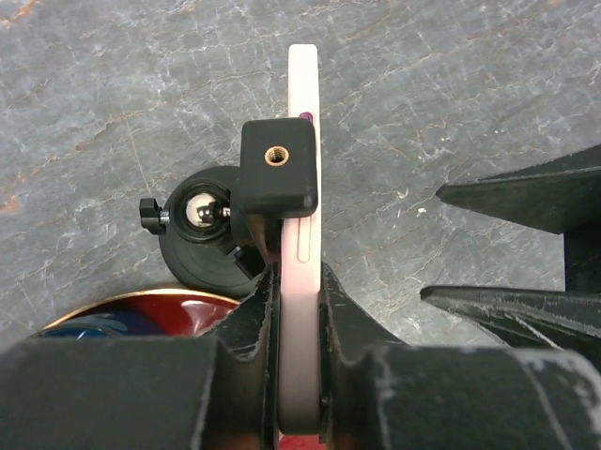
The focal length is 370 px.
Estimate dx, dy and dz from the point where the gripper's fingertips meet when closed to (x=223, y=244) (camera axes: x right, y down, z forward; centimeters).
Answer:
(-3.2, -1.1, 0.3)

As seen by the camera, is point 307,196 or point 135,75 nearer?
point 307,196

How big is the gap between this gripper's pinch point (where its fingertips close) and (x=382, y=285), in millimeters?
206

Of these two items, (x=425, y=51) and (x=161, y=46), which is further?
(x=425, y=51)

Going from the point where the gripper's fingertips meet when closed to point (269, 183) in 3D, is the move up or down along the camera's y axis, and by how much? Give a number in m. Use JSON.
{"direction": "up", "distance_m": 0.032}

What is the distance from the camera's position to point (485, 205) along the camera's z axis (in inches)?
7.90

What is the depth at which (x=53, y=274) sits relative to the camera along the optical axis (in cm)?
29.3

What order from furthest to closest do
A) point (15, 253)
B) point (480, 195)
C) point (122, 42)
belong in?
point (122, 42) → point (15, 253) → point (480, 195)

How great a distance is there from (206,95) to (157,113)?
4.5cm

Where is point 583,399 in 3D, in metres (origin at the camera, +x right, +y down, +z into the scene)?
(0.023, 0.015, 0.030)

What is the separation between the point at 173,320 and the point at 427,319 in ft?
0.744

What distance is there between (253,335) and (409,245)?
0.287 meters

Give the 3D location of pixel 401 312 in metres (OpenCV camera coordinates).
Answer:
(0.088, 0.080, 0.340)

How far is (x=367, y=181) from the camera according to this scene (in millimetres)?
343

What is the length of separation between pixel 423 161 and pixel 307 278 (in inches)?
11.07

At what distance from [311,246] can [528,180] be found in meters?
0.127

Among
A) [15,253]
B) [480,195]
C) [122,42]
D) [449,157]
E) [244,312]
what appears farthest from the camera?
[449,157]

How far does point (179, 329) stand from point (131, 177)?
133mm

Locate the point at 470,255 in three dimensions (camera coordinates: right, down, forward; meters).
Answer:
(0.159, 0.029, 0.356)

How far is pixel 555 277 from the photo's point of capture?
370 millimetres

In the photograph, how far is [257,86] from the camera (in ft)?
1.090

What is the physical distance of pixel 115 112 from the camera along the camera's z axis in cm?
31.0

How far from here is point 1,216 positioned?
290 millimetres

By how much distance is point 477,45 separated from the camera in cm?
37.5

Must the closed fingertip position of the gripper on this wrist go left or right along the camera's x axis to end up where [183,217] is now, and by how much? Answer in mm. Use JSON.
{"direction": "left", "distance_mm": 45}

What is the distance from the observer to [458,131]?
36.4 cm
